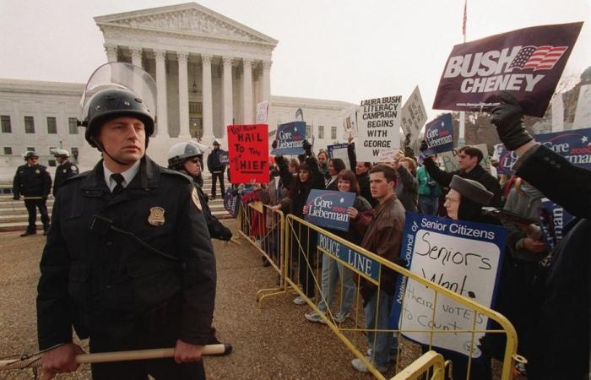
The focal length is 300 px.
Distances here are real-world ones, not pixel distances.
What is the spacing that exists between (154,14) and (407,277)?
40.3 meters

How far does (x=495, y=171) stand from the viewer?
10.5 m

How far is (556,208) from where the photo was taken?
2.60 m

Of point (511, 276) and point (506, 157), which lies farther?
point (506, 157)

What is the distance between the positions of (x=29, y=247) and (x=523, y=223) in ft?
30.8

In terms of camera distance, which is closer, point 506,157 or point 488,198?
point 488,198

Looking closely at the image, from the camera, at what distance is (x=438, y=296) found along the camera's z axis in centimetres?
207

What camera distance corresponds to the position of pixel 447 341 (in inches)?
78.9

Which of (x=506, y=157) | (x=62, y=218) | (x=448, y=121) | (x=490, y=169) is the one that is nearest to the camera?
(x=62, y=218)

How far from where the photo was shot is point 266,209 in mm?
5574

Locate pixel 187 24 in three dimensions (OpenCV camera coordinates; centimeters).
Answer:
(-1258, -1913, 3441)

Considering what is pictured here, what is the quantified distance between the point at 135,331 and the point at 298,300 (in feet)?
9.36

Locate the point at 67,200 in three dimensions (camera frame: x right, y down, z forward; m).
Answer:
(-1.21, 0.06, 1.58)

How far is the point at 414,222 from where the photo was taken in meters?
2.25

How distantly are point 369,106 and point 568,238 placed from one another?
4104 mm

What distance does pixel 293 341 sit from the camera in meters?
3.29

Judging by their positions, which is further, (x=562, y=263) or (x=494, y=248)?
(x=494, y=248)

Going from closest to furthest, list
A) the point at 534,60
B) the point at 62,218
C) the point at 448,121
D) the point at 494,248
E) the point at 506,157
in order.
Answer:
the point at 62,218, the point at 494,248, the point at 534,60, the point at 506,157, the point at 448,121

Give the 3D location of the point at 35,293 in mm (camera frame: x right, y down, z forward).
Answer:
(-4015, 1599, 4590)

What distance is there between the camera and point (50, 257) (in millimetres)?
1585

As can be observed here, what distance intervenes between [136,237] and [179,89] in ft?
122

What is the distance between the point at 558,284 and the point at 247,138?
4.91m

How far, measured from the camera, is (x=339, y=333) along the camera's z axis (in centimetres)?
288
